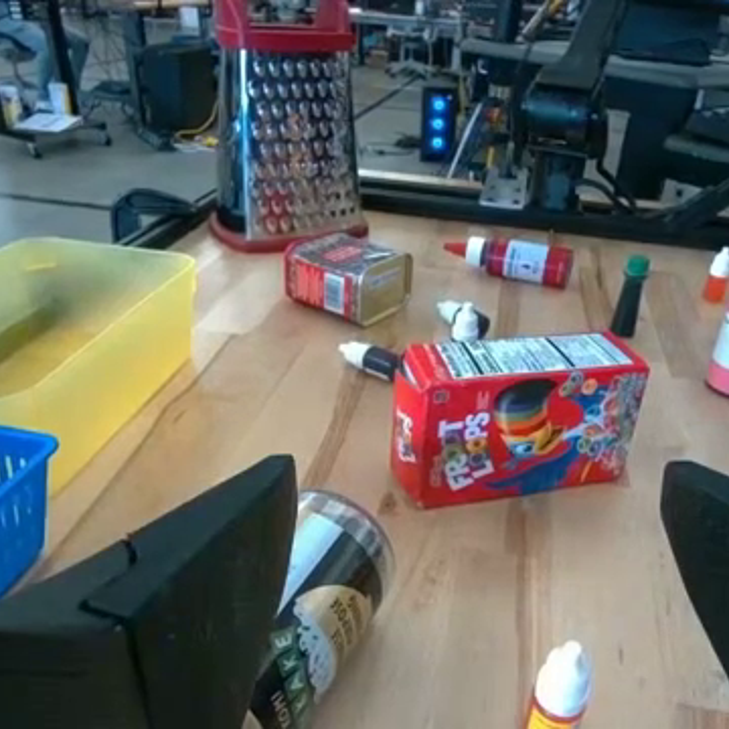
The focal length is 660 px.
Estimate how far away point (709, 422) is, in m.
0.37
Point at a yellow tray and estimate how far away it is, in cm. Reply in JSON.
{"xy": [37, 343], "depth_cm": 39.2}
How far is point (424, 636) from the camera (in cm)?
24.7
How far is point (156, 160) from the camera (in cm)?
260.4
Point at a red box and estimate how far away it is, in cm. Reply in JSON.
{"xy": [519, 406], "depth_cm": 29.7}
